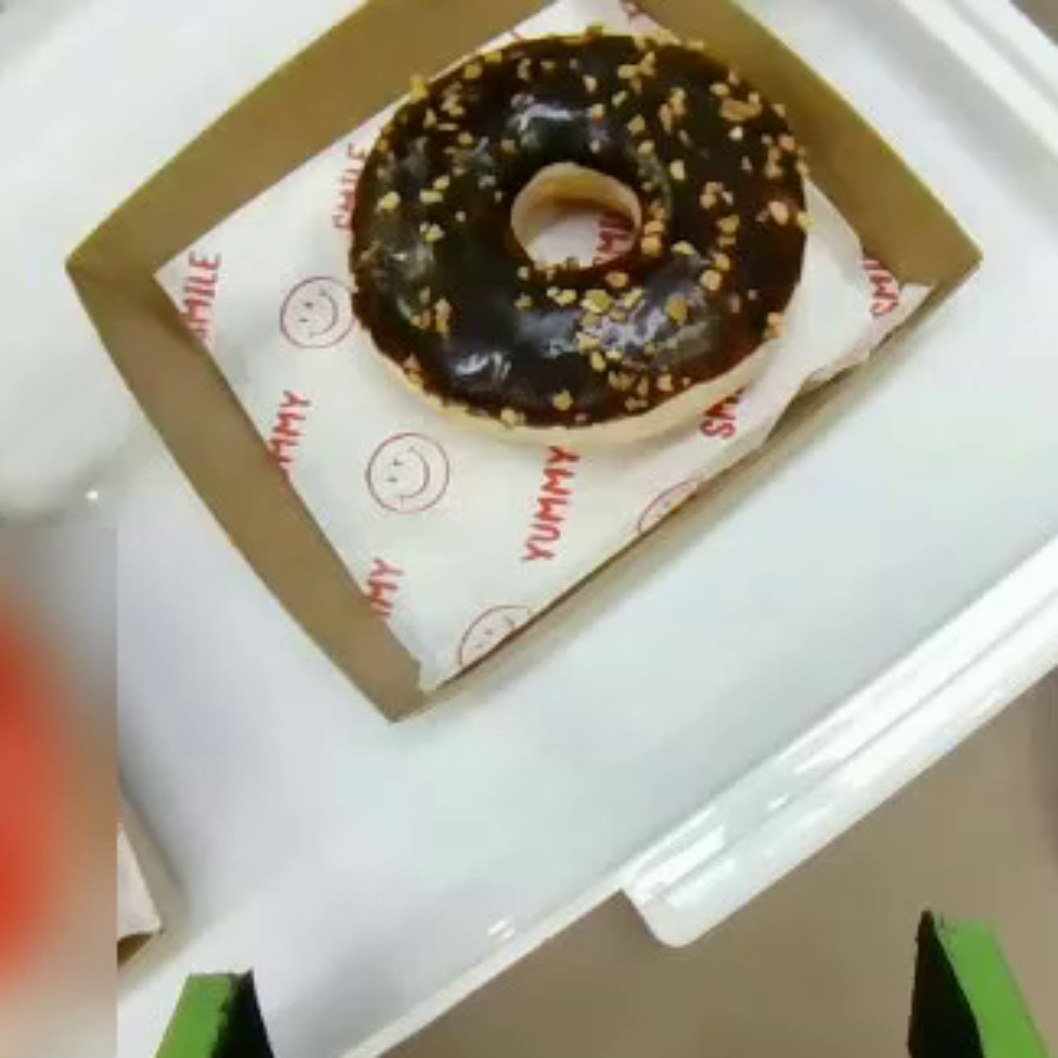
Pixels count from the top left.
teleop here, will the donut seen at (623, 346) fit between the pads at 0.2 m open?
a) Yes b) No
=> a) Yes
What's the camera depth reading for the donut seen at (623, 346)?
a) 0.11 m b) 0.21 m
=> b) 0.21 m
